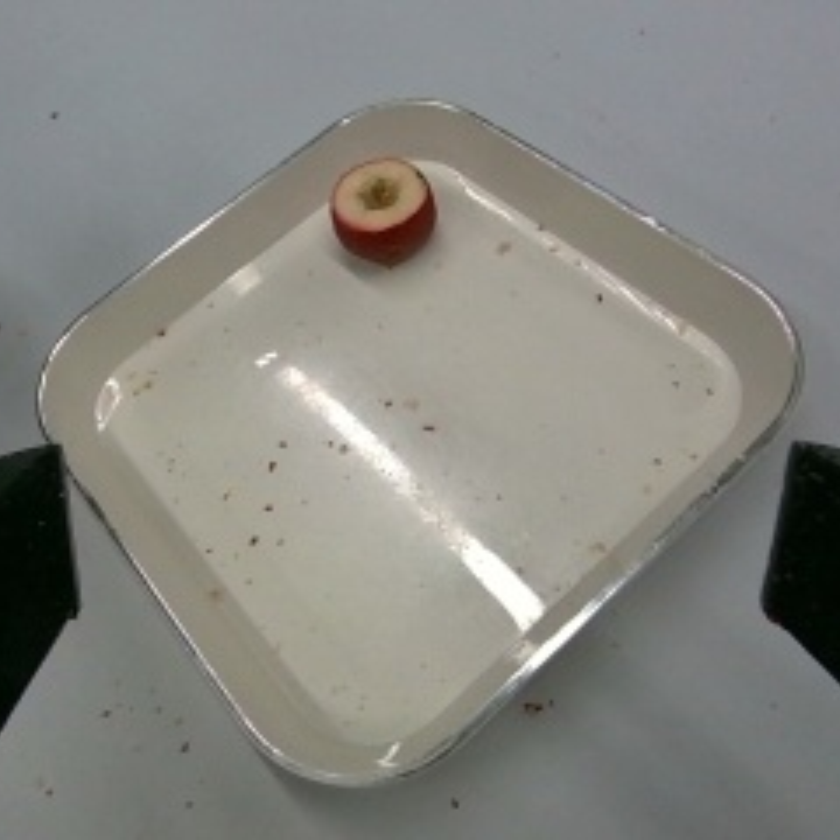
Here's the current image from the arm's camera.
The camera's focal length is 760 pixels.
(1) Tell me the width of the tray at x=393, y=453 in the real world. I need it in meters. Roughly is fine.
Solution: Roughly 0.15 m
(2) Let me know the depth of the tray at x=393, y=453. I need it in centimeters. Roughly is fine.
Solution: Roughly 19 cm
